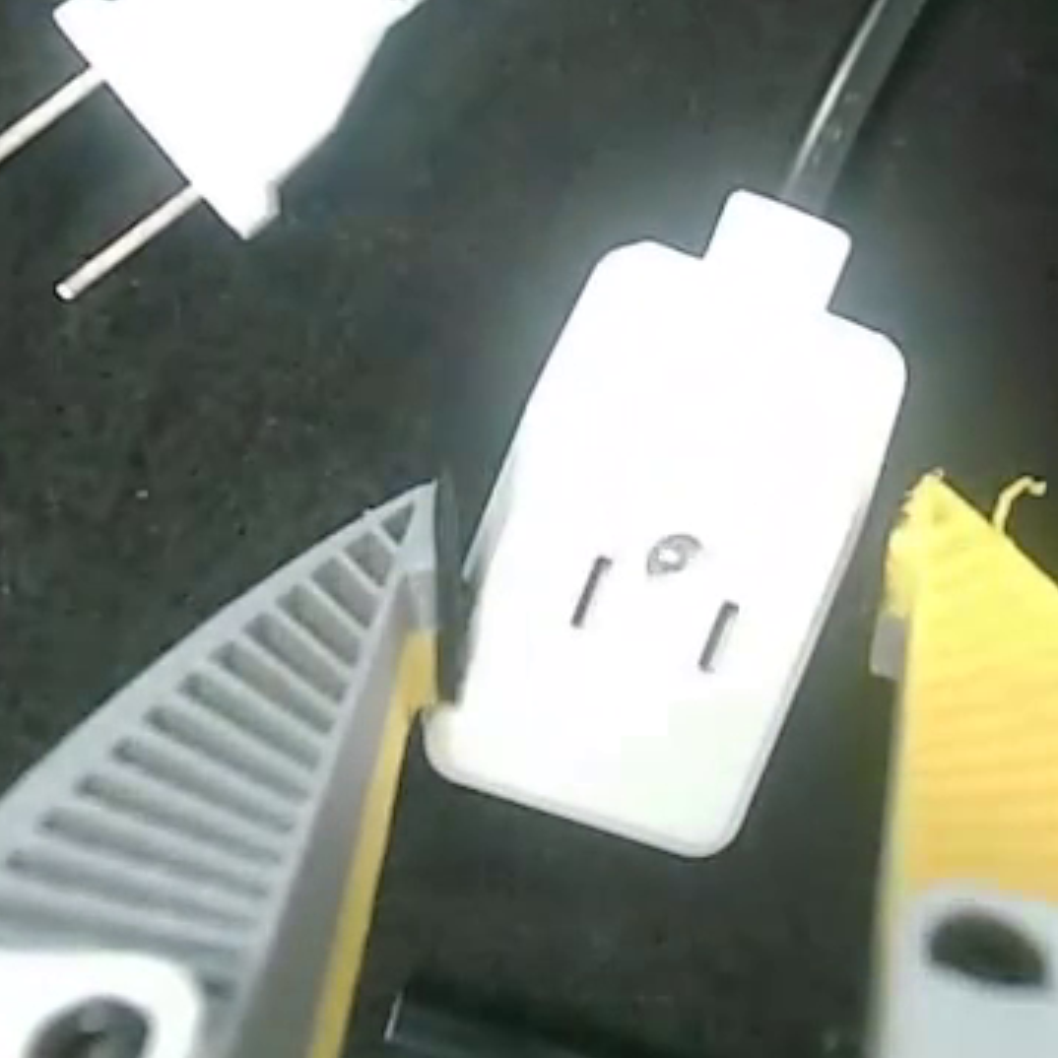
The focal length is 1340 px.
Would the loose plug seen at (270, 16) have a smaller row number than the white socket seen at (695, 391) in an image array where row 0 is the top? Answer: yes
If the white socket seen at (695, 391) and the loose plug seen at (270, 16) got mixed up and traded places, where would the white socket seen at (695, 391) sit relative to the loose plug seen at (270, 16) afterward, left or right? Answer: left
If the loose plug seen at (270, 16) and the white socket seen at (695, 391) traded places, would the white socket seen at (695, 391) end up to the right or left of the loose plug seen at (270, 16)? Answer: left
